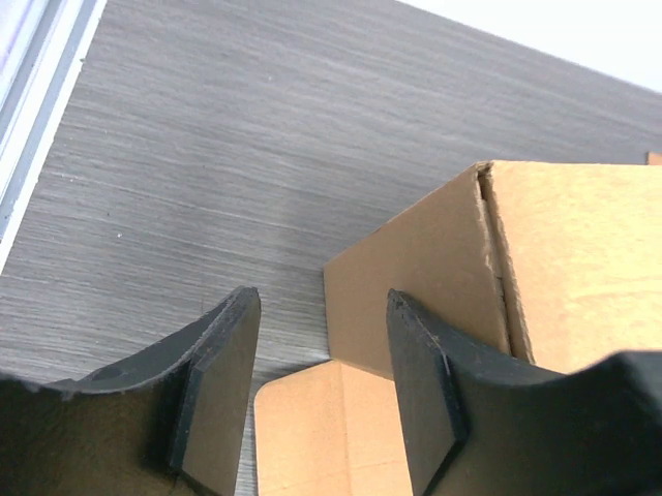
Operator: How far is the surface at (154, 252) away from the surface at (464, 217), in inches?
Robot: That's roughly 7.9 inches.
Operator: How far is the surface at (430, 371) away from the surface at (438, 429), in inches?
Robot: That's roughly 0.5 inches.
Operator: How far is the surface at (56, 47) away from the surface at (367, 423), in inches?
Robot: That's roughly 12.9 inches.
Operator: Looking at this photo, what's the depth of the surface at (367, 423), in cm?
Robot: Depth: 25.8 centimeters.
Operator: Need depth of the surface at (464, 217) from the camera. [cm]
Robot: It's about 11.3 centimeters away.
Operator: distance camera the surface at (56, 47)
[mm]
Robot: Roughly 276 millimeters from the viewpoint.
